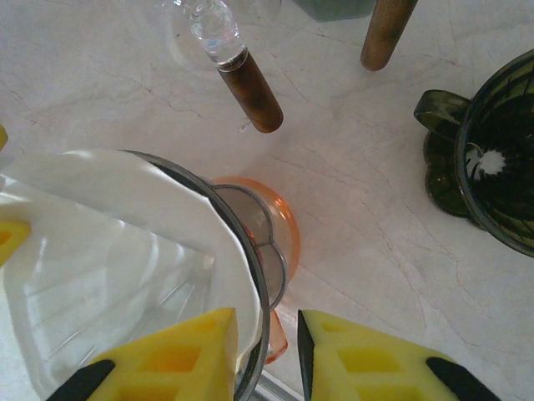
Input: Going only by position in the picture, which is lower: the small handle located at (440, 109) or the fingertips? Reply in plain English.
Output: In the picture, the fingertips appear lower than the small handle located at (440, 109).
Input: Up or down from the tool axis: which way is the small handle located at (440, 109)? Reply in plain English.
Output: In the gripper frame, pointing straight at the small handle located at (440, 109) requires the gripper to move up.
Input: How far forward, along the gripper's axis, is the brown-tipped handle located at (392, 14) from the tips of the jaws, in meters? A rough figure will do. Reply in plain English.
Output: The gripper's remaining advance to be level with the brown-tipped handle located at (392, 14) is 0.12 m.
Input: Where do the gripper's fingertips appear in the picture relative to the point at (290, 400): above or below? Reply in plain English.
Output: The gripper's fingertips appear above the point at (290, 400) in the picture.
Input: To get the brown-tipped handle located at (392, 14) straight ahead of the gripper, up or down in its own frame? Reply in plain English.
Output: To aim directly at the brown-tipped handle located at (392, 14), the end effector must shift, in its own frame, up.
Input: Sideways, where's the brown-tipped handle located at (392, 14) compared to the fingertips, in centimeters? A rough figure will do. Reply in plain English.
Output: Measured left/right from the fingertips, the brown-tipped handle located at (392, 14) sits 6 cm right.
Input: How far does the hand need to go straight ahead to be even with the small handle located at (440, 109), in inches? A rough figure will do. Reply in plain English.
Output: The remaining forward travel before the fingers are even with the small handle located at (440, 109) is 4 in.
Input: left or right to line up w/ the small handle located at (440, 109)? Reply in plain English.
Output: With respect to the fingers, the small handle located at (440, 109) is located on the right.
